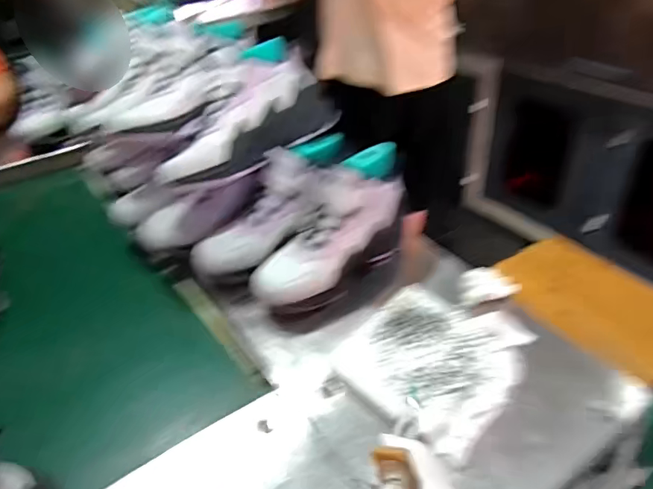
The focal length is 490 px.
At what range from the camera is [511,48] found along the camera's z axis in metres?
1.746

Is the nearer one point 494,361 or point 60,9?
point 494,361

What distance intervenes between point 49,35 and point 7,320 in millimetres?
783

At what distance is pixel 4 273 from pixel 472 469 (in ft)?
2.177

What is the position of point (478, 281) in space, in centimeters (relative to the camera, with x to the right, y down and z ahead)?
(18.5, 4.5, 60.5)

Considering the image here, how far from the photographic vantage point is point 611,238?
5.125 ft

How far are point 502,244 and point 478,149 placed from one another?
0.398 metres

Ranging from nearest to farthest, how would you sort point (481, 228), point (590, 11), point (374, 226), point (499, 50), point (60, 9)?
point (374, 226) → point (60, 9) → point (590, 11) → point (499, 50) → point (481, 228)

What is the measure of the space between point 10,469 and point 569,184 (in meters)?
1.639

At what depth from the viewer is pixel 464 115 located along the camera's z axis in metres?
1.939

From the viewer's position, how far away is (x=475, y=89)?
1.858m

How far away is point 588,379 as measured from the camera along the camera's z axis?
538mm

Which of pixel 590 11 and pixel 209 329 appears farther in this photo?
pixel 590 11

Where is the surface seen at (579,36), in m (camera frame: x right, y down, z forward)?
(0.825, -0.677, 1.614)

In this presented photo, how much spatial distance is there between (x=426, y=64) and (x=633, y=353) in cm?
74.8

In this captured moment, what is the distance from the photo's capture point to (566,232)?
1639 millimetres

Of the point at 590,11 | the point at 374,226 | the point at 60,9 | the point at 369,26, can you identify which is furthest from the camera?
the point at 590,11

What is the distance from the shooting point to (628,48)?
1.513 metres

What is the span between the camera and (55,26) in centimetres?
115.8

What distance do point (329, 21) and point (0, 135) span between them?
2.393 feet

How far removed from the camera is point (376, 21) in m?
1.060

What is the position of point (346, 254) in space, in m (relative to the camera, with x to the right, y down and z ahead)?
(0.025, 0.012, 0.605)

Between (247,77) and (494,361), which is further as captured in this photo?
(247,77)
